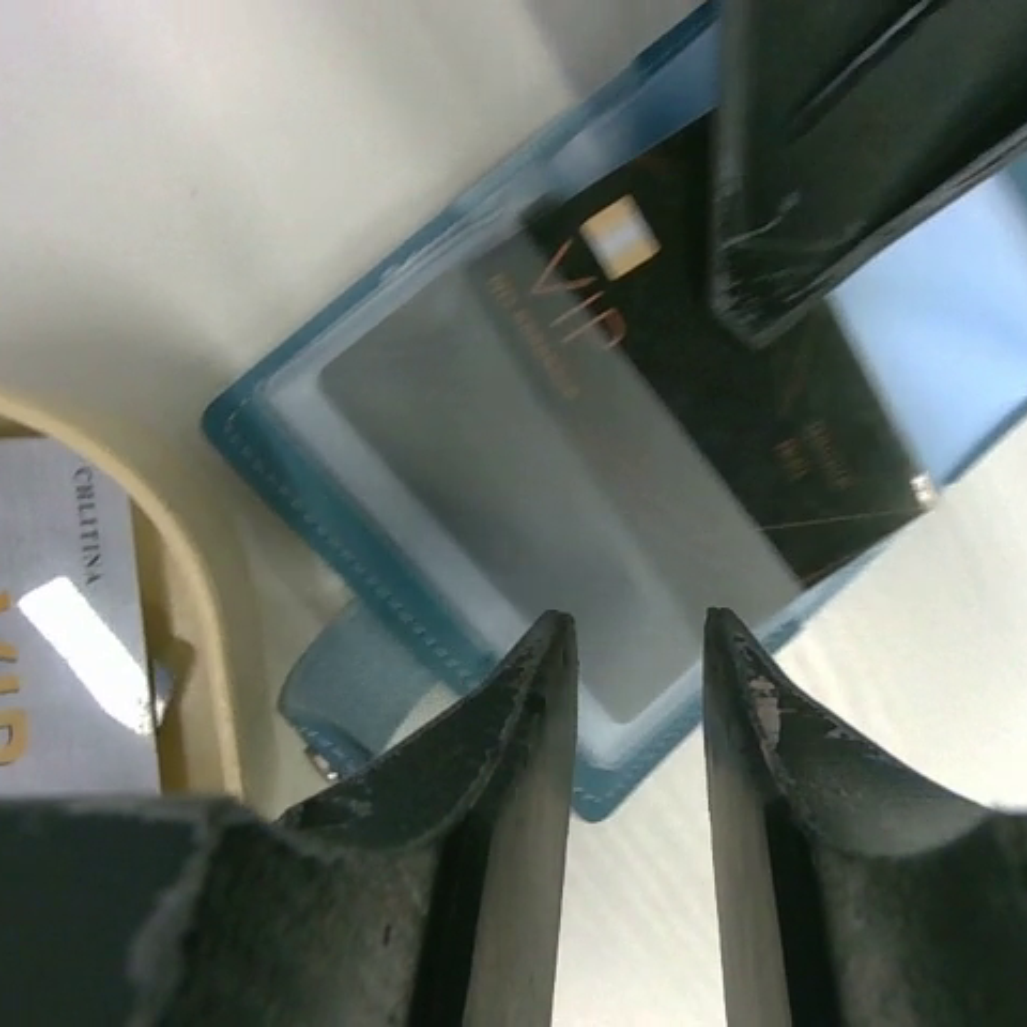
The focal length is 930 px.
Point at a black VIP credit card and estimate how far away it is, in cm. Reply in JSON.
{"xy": [784, 418], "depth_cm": 17.3}
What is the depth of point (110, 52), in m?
0.15
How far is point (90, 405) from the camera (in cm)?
15.3
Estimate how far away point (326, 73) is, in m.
0.16
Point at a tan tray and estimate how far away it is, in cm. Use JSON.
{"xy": [223, 726], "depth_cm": 12.0}
